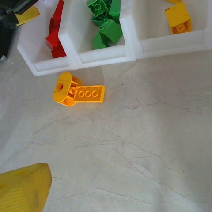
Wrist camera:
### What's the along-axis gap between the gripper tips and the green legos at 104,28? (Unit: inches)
Roughly 11.4in.

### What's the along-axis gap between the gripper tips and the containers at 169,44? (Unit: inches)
Roughly 8.2in.

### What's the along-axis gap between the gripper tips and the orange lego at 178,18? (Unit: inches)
Roughly 9.3in.

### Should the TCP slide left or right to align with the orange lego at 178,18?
It's right for the orange lego at 178,18.

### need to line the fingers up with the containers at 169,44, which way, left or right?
Right for the containers at 169,44.

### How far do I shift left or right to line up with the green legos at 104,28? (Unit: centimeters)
It's 5.3cm left.

